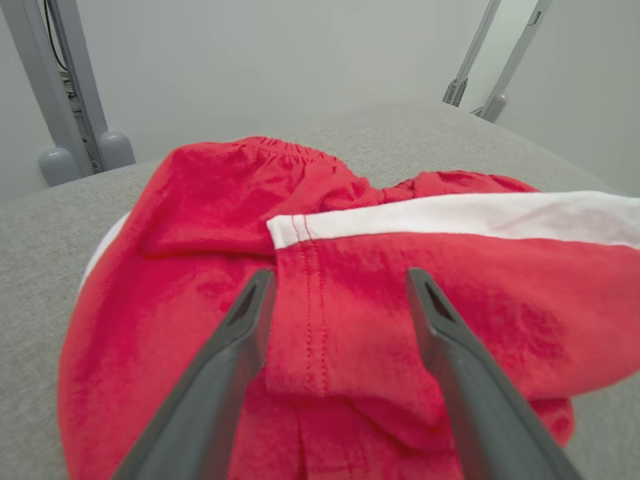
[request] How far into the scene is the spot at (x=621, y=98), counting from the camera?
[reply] That's 560 mm.
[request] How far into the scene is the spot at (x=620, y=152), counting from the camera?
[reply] That's 589 mm.
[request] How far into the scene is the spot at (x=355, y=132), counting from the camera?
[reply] That's 349 mm.
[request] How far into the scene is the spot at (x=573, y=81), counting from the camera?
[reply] That's 621 mm.
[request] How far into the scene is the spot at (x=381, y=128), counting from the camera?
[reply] That's 374 mm.
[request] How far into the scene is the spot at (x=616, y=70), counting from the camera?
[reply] That's 554 mm.
